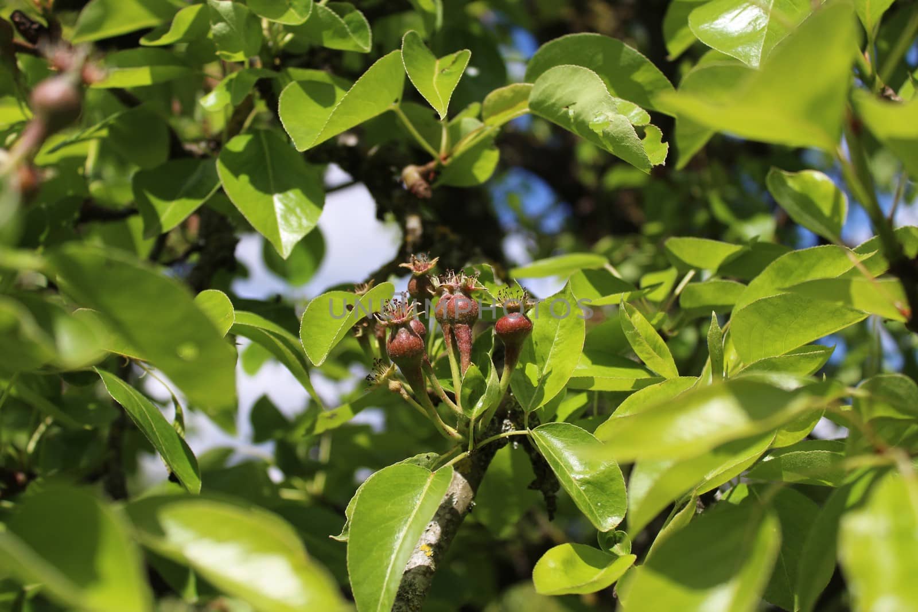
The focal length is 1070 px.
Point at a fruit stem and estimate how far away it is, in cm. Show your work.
Position in the image: (440, 389)
Endpoints: (424, 362), (458, 416)
Size in pixels = √((458 − 424)² + (416 − 362)²) = 64 px
Actual size ≈ 1.7 cm
Distance from the camera = focal length × actual size / size in pixels = 1070 × 1.7 / 64 = 28.4 cm
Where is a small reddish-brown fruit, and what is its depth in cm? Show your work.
Position in the image: (57, 102)
Endpoints: (47, 131), (66, 74)
Size in pixels = √((66 − 47)² + (131 − 74)²) = 60 px
Actual size ≈ 1.2 cm
Distance from the camera = focal length × actual size / size in pixels = 1070 × 1.2 / 60 = 21.4 cm
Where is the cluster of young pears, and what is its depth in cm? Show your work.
Position in the image: (455, 343)
Endpoints: (437, 429), (452, 272)
Size in pixels = √((452 − 437)² + (429 − 272)²) = 158 px
Actual size ≈ 4.4 cm
Distance from the camera = focal length × actual size / size in pixels = 1070 × 4.4 / 158 = 29.8 cm
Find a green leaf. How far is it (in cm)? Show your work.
Position in the image: (707, 418)
Endpoints: (601, 439), (832, 389)
Size in pixels = √((832 − 601)² + (439 − 389)²) = 236 px
Actual size ≈ 4.6 cm
Distance from the camera = focal length × actual size / size in pixels = 1070 × 4.6 / 236 = 20.9 cm
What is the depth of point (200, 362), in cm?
21.6
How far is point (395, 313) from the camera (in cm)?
29.5
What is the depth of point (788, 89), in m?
0.205
